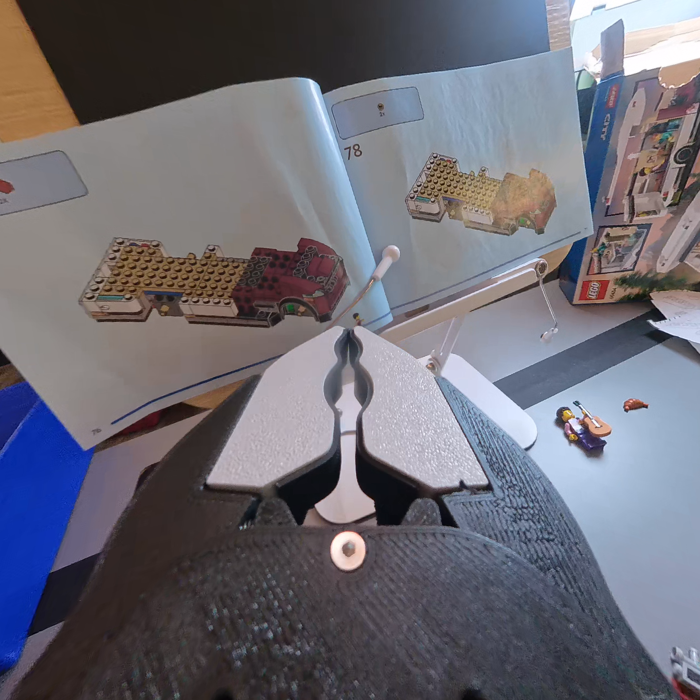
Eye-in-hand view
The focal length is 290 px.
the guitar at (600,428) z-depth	25 cm.
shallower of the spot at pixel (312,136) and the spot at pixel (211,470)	The spot at pixel (211,470).
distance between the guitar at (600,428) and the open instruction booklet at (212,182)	34 cm.
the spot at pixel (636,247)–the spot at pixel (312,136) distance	45 cm.
